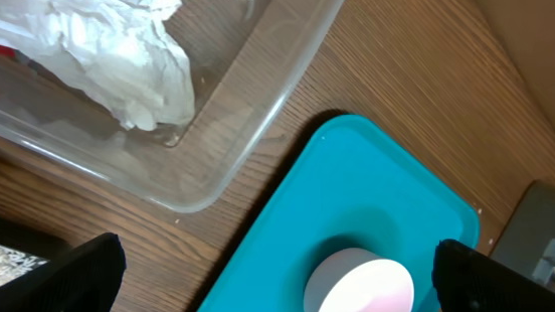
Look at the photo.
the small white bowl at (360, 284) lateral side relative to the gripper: Right
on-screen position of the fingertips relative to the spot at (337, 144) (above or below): Below
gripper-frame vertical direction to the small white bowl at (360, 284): Down
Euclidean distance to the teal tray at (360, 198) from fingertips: 27.2cm
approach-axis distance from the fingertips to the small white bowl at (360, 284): 16.4cm
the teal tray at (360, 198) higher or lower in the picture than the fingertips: Higher
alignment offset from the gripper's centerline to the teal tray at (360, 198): 8.8cm right, 14.2cm down
